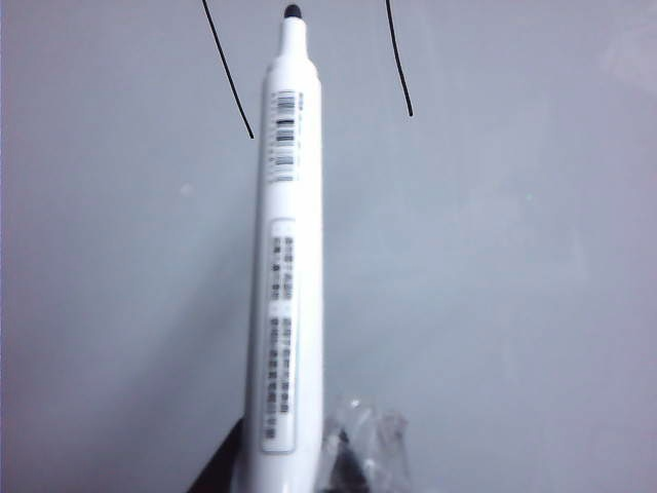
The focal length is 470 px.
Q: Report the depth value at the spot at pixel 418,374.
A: 32.7 centimetres
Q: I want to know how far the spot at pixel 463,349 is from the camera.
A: 31.0 centimetres
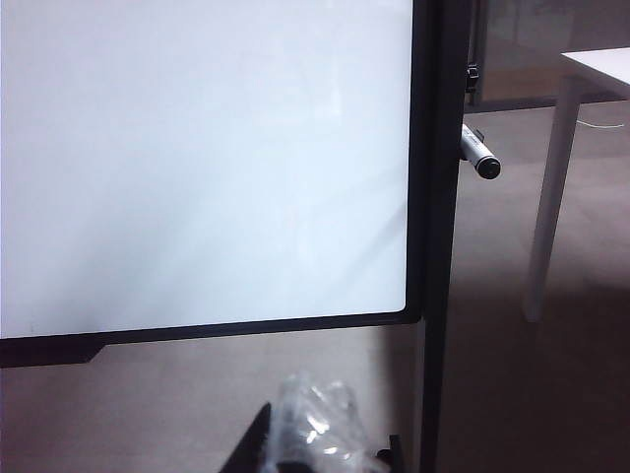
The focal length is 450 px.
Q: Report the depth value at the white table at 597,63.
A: 90.5 centimetres
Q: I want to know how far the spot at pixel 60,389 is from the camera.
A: 130.4 centimetres
